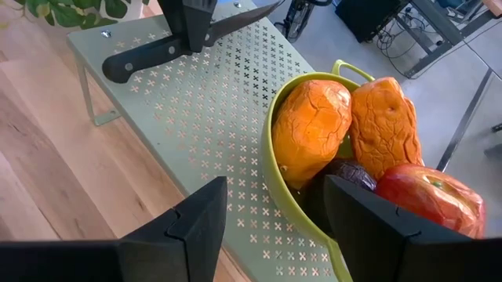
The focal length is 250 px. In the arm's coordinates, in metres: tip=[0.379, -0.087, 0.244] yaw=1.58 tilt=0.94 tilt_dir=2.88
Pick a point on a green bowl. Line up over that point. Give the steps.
Green bowl: pixel (281, 195)
Going straight down, the gripper lands at: (222, 230)
Gap right in the picture ≈ 0.024 m
Gap up in the picture ≈ 0.013 m
Picture right, in the arm's axes = (cos(yaw), sin(yaw)) = (cos(1.58), sin(1.58)) = (-0.009, 1.000)
Picture up, in the arm's axes = (-sin(yaw), cos(yaw)) = (-1.000, -0.009)
Move = gap right × picture right + gap up × picture up = 0.024 × (-0.009, 1.000) + 0.013 × (-1.000, -0.009) = (-0.013, 0.024) m
New position = tip + move = (0.379, -0.087) + (-0.013, 0.024) = (0.366, -0.063) m
Distance to move = √((-0.013)² + 0.024²) = 0.027 m
Lined up before moving (within 0.02 m)? 0.027 ≥ 0.02, so no
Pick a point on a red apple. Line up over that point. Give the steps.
Red apple: pixel (416, 186)
Going straight down, the gripper lands at: (222, 230)
Gap right in the picture ≈ 0.085 m
Gap up in the picture ≈ 0.010 m
Picture right, in the arm's axes = (cos(yaw), sin(yaw)) = (cos(1.58), sin(1.58)) = (-0.009, 1.000)
Picture up, in the arm's axes = (-sin(yaw), cos(yaw)) = (-1.000, -0.009)
Move = gap right × picture right + gap up × picture up = 0.085 × (-0.009, 1.000) + 0.010 × (-1.000, -0.009) = (-0.011, 0.085) m
New position = tip + move = (0.379, -0.087) + (-0.011, 0.085) = (0.368, -0.002) m
Distance to move = √((-0.011)² + 0.085²) = 0.086 m
Lined up before moving (within 0.02 m)? 0.086 ≥ 0.02, so no
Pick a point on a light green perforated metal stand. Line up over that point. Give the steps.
Light green perforated metal stand: pixel (192, 102)
Going straight down, the gripper lands at: (222, 230)
Gap right in the picture ≈ -0.037 m
Gap up in the picture ≈ 0.111 m
Picture right, in the arm's axes = (cos(yaw), sin(yaw)) = (cos(1.58), sin(1.58)) = (-0.009, 1.000)
Picture up, in the arm's axes = (-sin(yaw), cos(yaw)) = (-1.000, -0.009)
Move = gap right × picture right + gap up × picture up = -0.037 × (-0.009, 1.000) + 0.111 × (-1.000, -0.009) = (-0.111, -0.038) m
New position = tip + move = (0.379, -0.087) + (-0.111, -0.038) = (0.268, -0.125) m
Distance to move = √((-0.111)² + (-0.038)²) = 0.117 m
Lined up before moving (within 0.02 m)? 0.117 ≥ 0.02, so no
